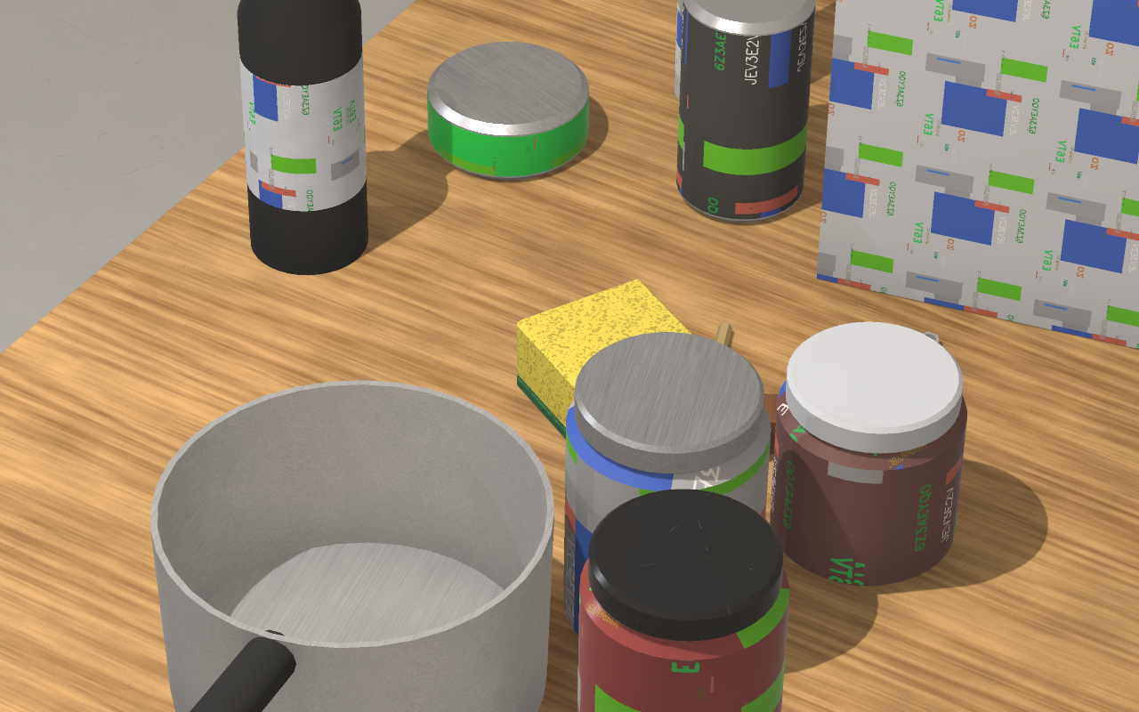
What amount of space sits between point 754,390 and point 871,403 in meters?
0.07

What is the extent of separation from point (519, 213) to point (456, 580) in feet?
0.93

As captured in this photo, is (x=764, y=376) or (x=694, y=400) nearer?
(x=694, y=400)

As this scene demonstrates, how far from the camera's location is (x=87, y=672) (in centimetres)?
150.4

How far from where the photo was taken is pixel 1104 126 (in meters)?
1.62

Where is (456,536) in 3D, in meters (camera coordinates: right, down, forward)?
(-0.051, 0.081, 1.549)

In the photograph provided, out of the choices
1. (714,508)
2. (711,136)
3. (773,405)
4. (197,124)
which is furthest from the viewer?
(197,124)

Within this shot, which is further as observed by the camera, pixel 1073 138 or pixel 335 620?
pixel 1073 138

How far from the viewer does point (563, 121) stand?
178.0 centimetres

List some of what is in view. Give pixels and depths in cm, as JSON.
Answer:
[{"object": "can", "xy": [508, 110], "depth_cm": 178.0}, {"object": "pot", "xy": [355, 556], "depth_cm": 155.8}]

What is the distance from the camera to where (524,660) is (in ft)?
4.74

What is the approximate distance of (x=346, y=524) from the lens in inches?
61.35

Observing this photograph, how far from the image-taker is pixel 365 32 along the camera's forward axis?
10.420 feet

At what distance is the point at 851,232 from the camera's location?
5.590ft

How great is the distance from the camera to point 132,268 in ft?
5.68

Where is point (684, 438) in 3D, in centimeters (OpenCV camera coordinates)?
(4.8, 3.4, 143.2)

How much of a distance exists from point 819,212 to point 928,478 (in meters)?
0.29

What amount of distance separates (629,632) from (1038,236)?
42.3cm
